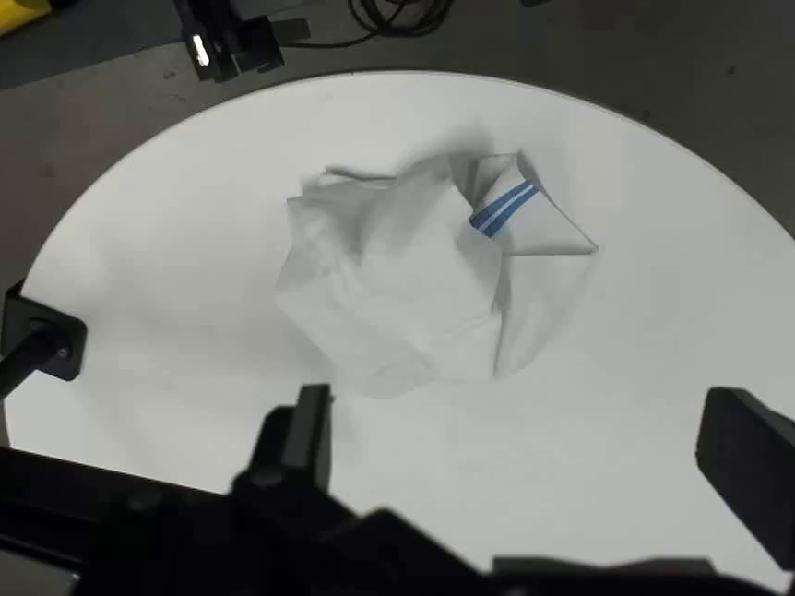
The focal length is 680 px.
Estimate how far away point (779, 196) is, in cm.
121.8
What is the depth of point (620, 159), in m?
0.533
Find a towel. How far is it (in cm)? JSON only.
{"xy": [435, 266], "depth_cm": 50.4}
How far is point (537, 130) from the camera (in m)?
0.532
